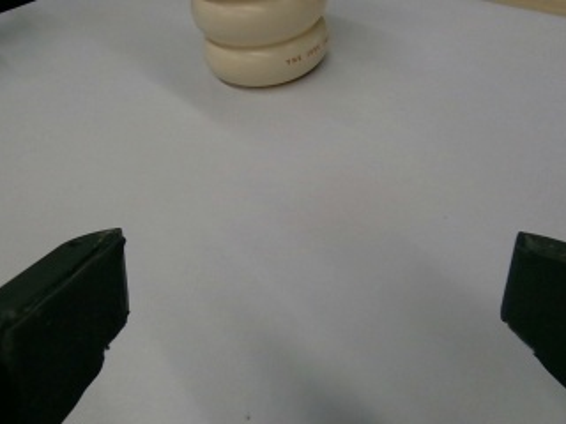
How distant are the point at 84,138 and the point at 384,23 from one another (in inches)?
10.70

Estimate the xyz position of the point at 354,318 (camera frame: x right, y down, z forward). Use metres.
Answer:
(0.031, 0.047, 0.169)

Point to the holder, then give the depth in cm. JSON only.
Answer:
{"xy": [266, 41], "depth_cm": 27.0}

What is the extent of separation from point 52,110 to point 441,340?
33.8 cm

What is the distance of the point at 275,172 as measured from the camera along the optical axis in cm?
23.6

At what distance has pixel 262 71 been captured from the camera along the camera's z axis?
0.28 m

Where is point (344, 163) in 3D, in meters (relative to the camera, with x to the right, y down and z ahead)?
(0.037, -0.029, 0.232)

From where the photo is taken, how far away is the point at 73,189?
251 millimetres

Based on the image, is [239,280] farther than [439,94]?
No

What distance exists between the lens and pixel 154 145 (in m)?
0.27

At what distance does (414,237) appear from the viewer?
0.627 feet

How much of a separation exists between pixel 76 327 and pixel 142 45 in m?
0.38

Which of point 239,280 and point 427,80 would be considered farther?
point 427,80

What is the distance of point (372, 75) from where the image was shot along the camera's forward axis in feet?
0.96

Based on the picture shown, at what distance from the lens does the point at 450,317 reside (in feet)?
0.54

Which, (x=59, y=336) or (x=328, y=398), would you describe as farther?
(x=328, y=398)

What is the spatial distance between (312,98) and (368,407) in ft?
0.69

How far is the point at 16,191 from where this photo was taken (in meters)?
0.26
